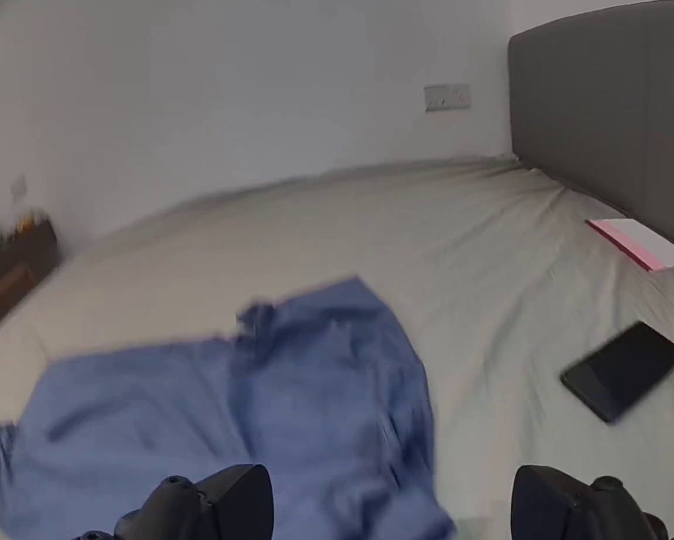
distant one of the point at (465, 525), the point at (654, 237) ... The point at (654, 237)
camera depth of the point at (397, 154) ... 124.5 centimeters
camera depth of the point at (396, 447) ... 23.4 centimeters
distance camera to the point at (150, 389) ... 37.1 centimeters
the point at (551, 525) z distance from camera ... 5.6 centimeters
the point at (176, 212) observed depth ... 129.5 centimeters
